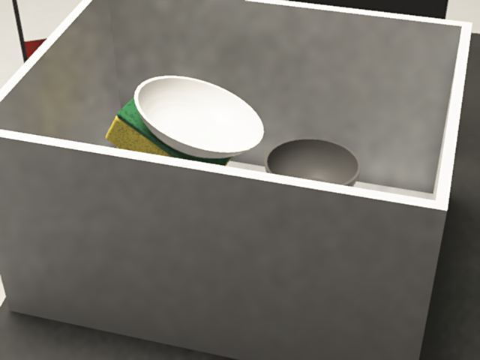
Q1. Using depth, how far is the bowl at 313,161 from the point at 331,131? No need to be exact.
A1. about 0.04 m

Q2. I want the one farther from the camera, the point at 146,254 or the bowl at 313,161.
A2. the bowl at 313,161

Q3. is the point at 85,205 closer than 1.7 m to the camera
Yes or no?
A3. yes

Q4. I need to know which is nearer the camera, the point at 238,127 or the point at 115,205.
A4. the point at 115,205

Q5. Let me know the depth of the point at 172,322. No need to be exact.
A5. about 0.79 m

